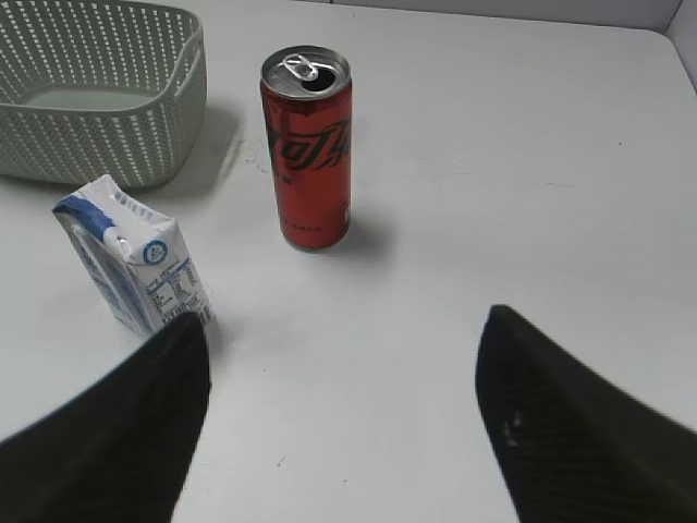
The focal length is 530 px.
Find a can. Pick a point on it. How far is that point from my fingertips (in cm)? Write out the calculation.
Where the fingertips would meet: at (345, 353), depth ≈ 12.1 cm
Can: at (306, 78), depth ≈ 30.4 cm
Ahead = object depth - fingertip depth = 30.4 - 12.1 = 18.3 cm
Right of the fingertips ≈ -2.4 cm
Down from the fingertips ≈ -11.8 cm
Distance = √(ahead² + right² + down²) = √(18.3² + (-2.4)² + (-11.8)²) = 21.9 cm
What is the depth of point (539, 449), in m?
0.091
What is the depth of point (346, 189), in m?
0.375
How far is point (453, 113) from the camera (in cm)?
51.2
